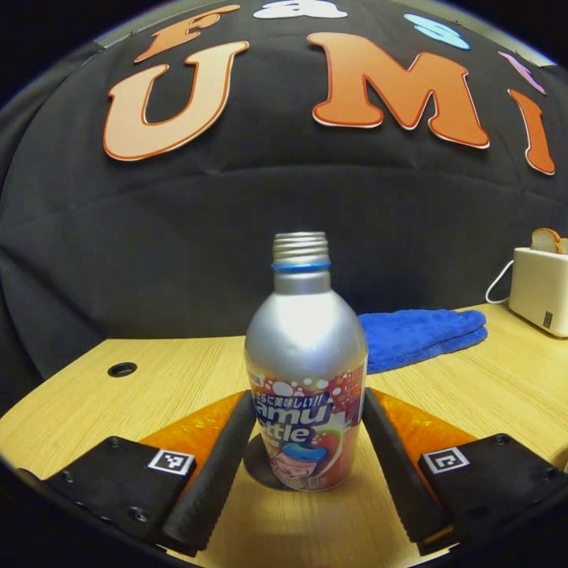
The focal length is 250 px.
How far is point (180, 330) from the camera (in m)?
0.409
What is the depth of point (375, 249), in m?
0.391
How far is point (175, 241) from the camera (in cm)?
35.8
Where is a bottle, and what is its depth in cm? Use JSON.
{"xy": [305, 371], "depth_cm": 9.1}
